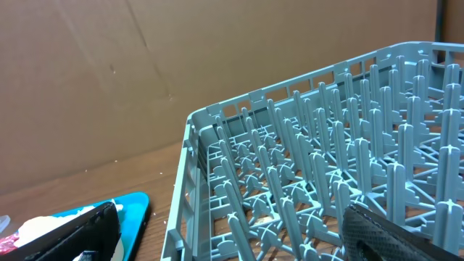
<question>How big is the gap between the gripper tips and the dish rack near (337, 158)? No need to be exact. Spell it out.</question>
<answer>Twenty-eight centimetres</answer>
